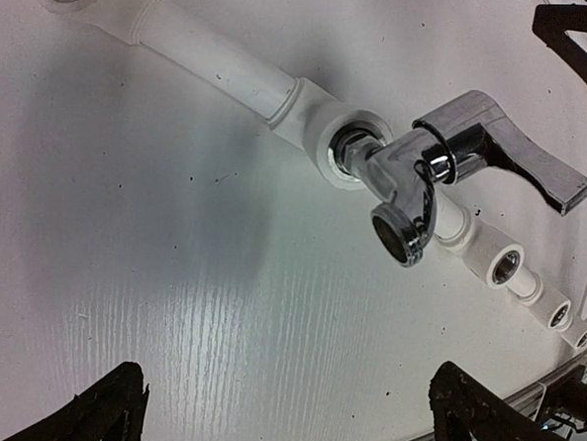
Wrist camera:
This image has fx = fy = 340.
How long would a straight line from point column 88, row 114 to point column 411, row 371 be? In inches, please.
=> 11.4 in
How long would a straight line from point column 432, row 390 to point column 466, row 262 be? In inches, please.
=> 6.1 in
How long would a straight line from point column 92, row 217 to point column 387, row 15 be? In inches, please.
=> 9.4 in
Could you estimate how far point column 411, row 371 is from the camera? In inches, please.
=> 9.8 in
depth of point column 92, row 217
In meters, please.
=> 0.152 m
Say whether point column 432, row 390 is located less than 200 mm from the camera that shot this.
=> yes
